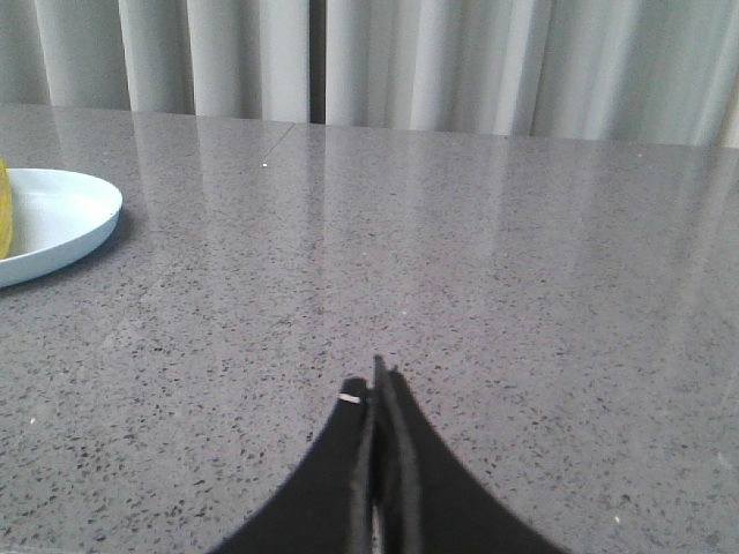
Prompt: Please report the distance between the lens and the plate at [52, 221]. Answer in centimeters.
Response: 40.8

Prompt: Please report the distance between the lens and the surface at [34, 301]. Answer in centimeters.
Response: 31.4

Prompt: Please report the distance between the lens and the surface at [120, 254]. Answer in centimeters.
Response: 37.0

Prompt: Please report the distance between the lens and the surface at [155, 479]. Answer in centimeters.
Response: 20.7

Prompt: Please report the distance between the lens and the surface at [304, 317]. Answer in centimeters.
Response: 31.0

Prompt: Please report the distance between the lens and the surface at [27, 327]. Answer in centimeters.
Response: 29.1

